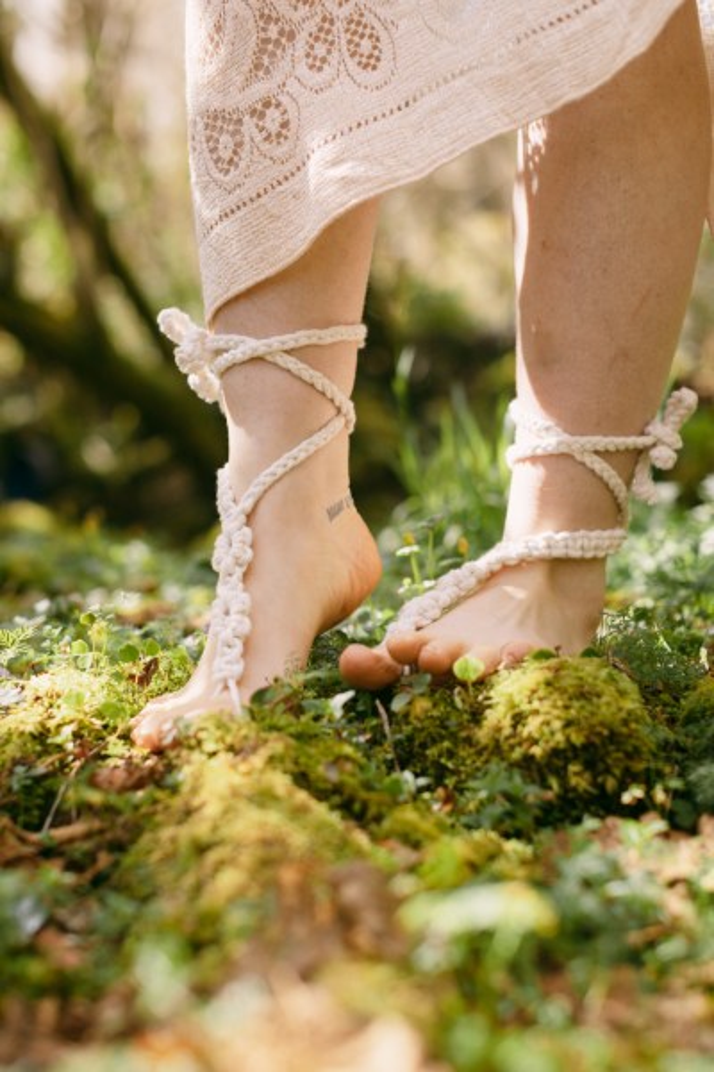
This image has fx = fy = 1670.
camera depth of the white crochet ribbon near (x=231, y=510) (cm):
114.2
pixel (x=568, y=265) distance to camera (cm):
113.4
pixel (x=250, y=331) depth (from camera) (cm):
115.0
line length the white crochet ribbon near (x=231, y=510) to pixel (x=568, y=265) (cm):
28.3
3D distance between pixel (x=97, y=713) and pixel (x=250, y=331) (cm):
28.1
